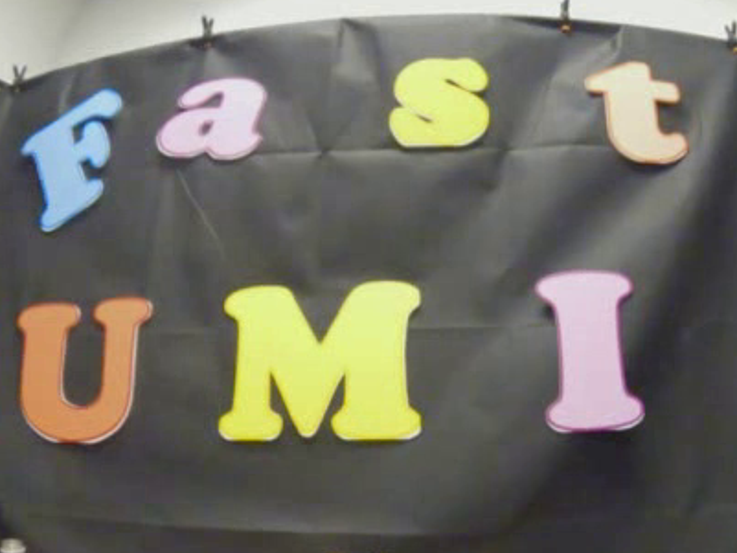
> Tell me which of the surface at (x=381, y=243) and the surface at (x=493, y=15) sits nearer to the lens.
That's the surface at (x=381, y=243).
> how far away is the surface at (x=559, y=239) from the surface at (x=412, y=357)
The distance is about 0.361 m.
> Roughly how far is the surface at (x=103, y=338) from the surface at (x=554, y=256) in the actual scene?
0.877 m
